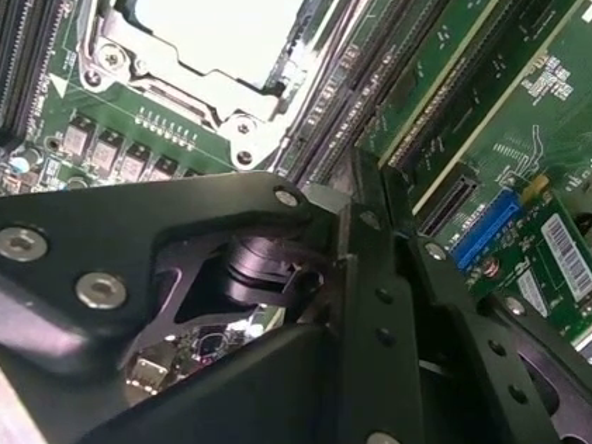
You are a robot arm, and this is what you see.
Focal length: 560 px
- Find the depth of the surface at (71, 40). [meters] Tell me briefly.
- Along the camera's viewing axis, the surface at (71, 40) is 0.181 meters out.
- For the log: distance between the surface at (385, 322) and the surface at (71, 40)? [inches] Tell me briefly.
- The surface at (385, 322) and the surface at (71, 40) sit about 5.8 inches from each other.
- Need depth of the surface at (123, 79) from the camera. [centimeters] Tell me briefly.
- From the viewpoint of this photo, the surface at (123, 79) is 18.1 centimeters away.
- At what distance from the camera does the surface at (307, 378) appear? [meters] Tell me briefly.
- The distance from the camera to the surface at (307, 378) is 0.080 meters.
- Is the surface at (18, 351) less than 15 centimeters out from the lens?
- Yes
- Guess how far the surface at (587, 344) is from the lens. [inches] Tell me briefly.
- The surface at (587, 344) lies at roughly 5.3 inches from the camera.
